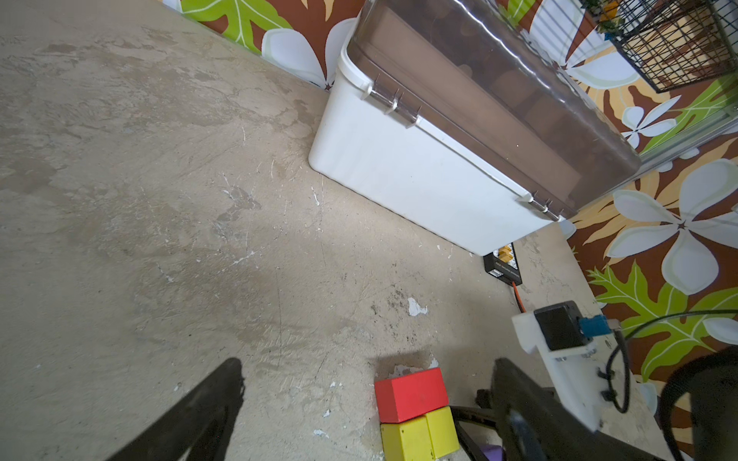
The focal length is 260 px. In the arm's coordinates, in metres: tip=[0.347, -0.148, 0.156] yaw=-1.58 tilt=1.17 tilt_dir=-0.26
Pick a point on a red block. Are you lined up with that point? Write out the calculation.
Red block: at (413, 394)
Where the gripper would land, going straight down: (267, 407)
Gap right in the image: about 0.116 m
Gap up in the image: about 0.009 m
Image right, in the arm's axes = (cos(yaw), sin(yaw)) = (cos(-1.58), sin(-1.58)) = (-0.009, -1.000)
Image up, in the arm's axes = (-sin(yaw), cos(yaw)) = (1.000, -0.009)
Move = gap right * image right + gap up * image up = 0.116 * (-0.009, -1.000) + 0.009 * (1.000, -0.009) = (0.008, -0.116) m
Target = tip + move = (0.347, -0.148) + (0.008, -0.116) = (0.355, -0.264) m
Length of the move = sqrt(0.008^2 + (-0.116)^2) = 0.116 m
Lined up (within 0.02 m)? 0.116 >= 0.02, so no
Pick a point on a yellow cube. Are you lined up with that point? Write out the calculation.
Yellow cube: at (406, 437)
Where the gripper would land, going straight down: (267, 407)
Gap right in the image: about 0.105 m
Gap up in the image: about -0.019 m
Image right, in the arm's axes = (cos(yaw), sin(yaw)) = (cos(-1.58), sin(-1.58)) = (-0.009, -1.000)
Image up, in the arm's axes = (-sin(yaw), cos(yaw)) = (1.000, -0.009)
Move = gap right * image right + gap up * image up = 0.105 * (-0.009, -1.000) + (-0.019) * (1.000, -0.009) = (-0.020, -0.105) m
Target = tip + move = (0.347, -0.148) + (-0.020, -0.105) = (0.327, -0.253) m
Length of the move = sqrt((-0.020)^2 + (-0.105)^2) = 0.107 m
Lined up (within 0.02 m)? 0.107 >= 0.02, so no
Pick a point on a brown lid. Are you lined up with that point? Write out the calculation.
Brown lid: at (442, 50)
Where the gripper would land, going straight down: (267, 407)
Gap right in the image: about 0.049 m
Gap up in the image: about 0.223 m
Image right, in the arm's axes = (cos(yaw), sin(yaw)) = (cos(-1.58), sin(-1.58)) = (-0.009, -1.000)
Image up, in the arm's axes = (-sin(yaw), cos(yaw)) = (1.000, -0.009)
Move = gap right * image right + gap up * image up = 0.049 * (-0.009, -1.000) + 0.223 * (1.000, -0.009) = (0.223, -0.051) m
Target = tip + move = (0.347, -0.148) + (0.223, -0.051) = (0.570, -0.199) m
Length of the move = sqrt(0.223^2 + (-0.051)^2) = 0.229 m
Lined up (within 0.02 m)? 0.229 >= 0.02, so no
